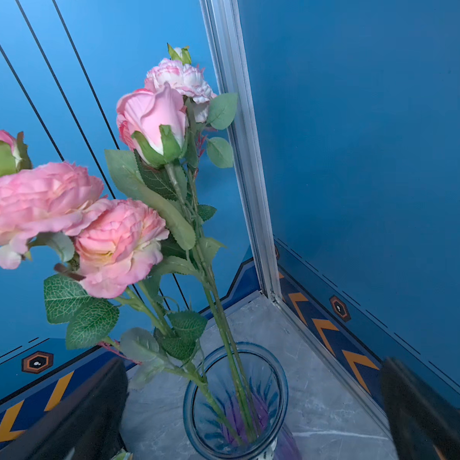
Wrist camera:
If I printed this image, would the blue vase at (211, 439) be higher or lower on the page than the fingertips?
lower

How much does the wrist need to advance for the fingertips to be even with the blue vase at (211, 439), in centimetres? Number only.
6.4

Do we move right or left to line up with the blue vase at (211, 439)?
left

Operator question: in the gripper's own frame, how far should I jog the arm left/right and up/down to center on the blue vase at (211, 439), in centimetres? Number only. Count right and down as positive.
-3.8, 17.7

